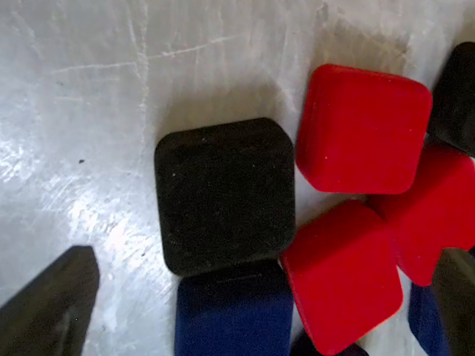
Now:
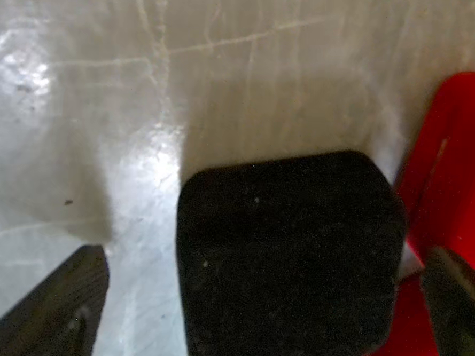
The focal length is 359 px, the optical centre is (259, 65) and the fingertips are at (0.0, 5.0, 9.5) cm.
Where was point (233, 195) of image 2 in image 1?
[189, 139]
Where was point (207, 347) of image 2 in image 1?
[176, 240]
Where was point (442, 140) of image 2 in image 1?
[313, 104]
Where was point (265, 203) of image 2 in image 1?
[208, 140]
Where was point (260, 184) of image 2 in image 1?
[205, 133]
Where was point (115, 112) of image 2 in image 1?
[114, 97]
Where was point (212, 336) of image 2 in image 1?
[179, 231]
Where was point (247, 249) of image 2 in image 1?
[198, 163]
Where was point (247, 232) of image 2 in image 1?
[198, 153]
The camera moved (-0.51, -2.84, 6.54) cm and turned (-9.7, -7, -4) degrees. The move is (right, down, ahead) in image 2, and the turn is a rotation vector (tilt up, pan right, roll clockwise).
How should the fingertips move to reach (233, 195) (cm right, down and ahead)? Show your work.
Same point in image 1: (189, 139)
Lens distortion: small
With the camera's turn undone = (189, 139) rotated by (9.7, 7, 4) degrees = (232, 73)
Disparity in y = 73 - 195 = -122 px
Pixels from centre = 73 - 65 = 8 px
Depth = (focal length × move down - pixels from centre × move ahead) / disparity = (359 × (-2.84) - 8 × 6.54) / (-122) = (-1019.56 - 52.32) / (-122) = -1071.88 / (-122) = 8.8 cm
Right of the camera ≈ -0.7 cm
Down from the camera ≈ 3.0 cm
Offset = (right, down, depth) - fingertips = (-0.7, 3.0, 8.8) - (0.0, 5.0, 9.5) = (-0.7, -2.0, -0.7) cm
Between the fingers? no
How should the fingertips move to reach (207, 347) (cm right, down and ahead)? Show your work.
Same point in image 1: (176, 240)
Lens distortion: small
With the camera's turn undone = (176, 240) rotated by (9.7, 7, 4) degrees = (216, 163)
Disparity in y = 163 - 347 = -184 px
Pixels from centre = 163 - 65 = 98 px
Depth = (focal length × move down - pixels from centre × move ahead) / disparity = (359 × (-2.84) - 98 × 6.54) / (-184) = (-1019.56 - 640.92) / (-184) = -1660.48 / (-184) = 9.0 cm
Right of the camera ≈ -1.3 cm
Down from the camera ≈ 6.7 cm
Offset = (right, down, depth) - fingertips = (-1.3, 6.7, 9.0) - (0.0, 5.0, 9.5) = (-1.3, 1.7, -0.5) cm
Between the fingers? maybe
